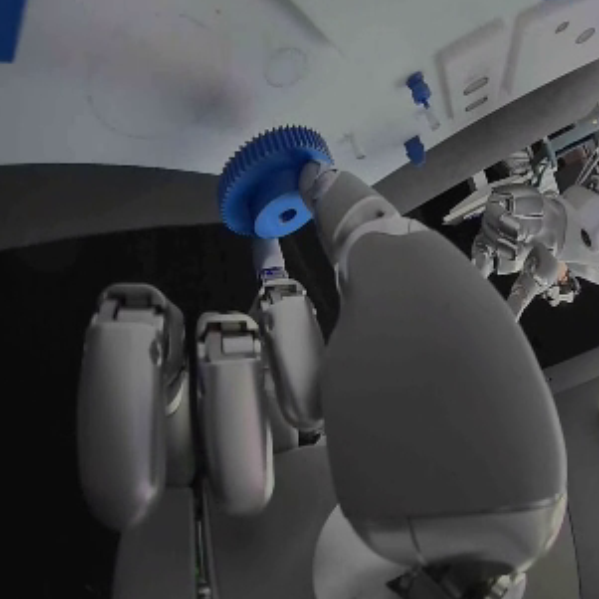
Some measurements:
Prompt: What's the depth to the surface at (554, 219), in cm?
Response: Depth: 21.1 centimetres.

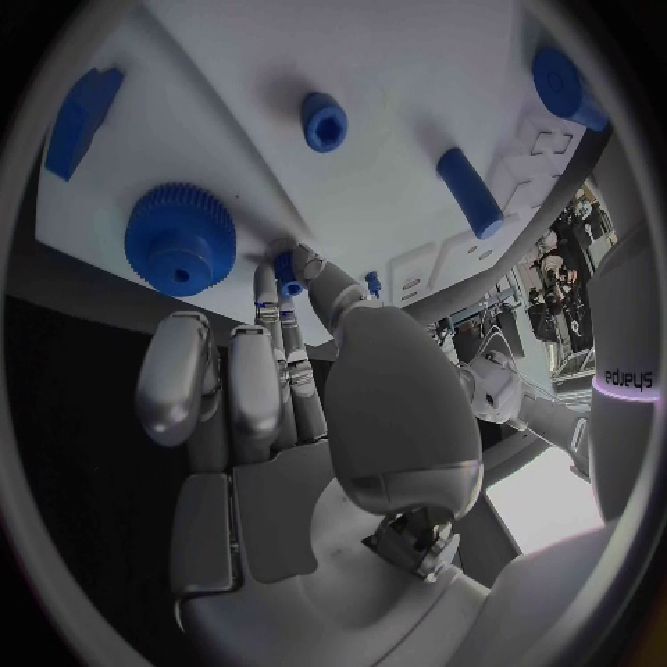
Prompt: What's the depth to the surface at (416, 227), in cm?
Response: Depth: 13.5 centimetres.

